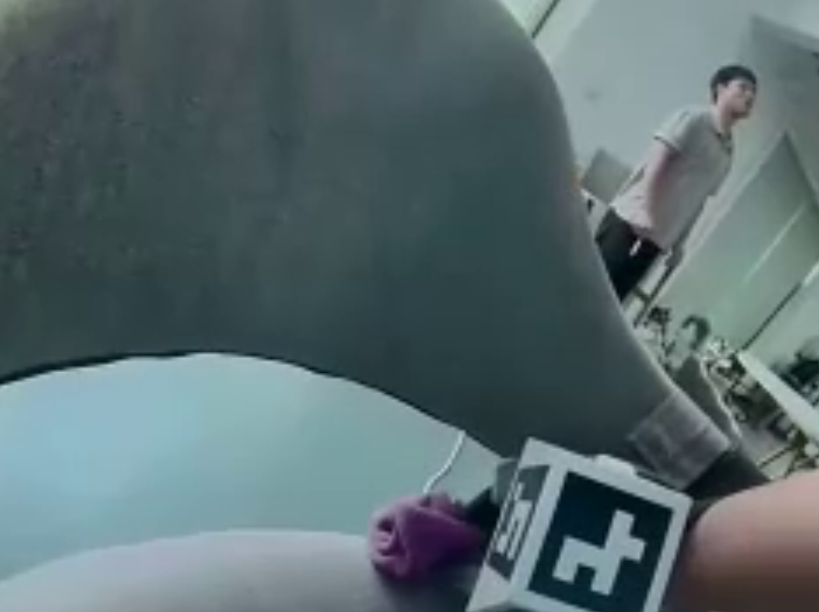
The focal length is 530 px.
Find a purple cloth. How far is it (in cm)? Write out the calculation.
Pixel: (418, 536)
Endpoints: (372, 555), (464, 520)
Size in the image = √((464 − 372)² + (555 − 520)²) = 98 px
Real size ≈ 6.7 cm
Depth = focal length × real size / size in the image = 530 × 6.7 / 98 = 36.2 cm
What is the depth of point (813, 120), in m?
3.514
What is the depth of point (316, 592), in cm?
31.2
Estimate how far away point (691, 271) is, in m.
4.328
